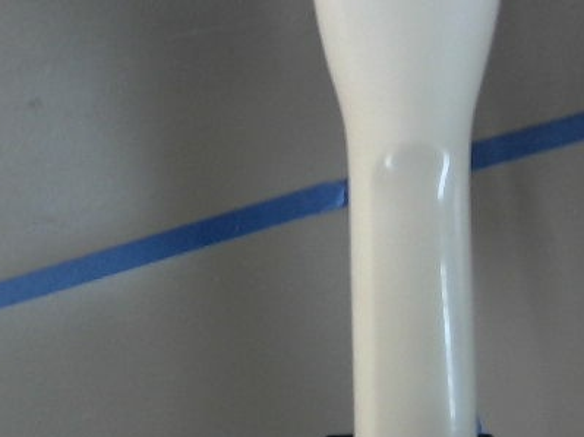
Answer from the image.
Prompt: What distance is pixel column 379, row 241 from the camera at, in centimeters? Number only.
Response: 11.9

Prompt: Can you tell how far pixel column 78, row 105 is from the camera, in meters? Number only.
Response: 0.229

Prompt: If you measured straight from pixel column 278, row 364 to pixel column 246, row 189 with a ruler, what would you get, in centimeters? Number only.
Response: 6.9

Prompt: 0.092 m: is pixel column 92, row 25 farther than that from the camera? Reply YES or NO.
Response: YES

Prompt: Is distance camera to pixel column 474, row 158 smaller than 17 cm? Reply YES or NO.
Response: NO

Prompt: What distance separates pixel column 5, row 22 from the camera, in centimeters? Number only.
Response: 22.3

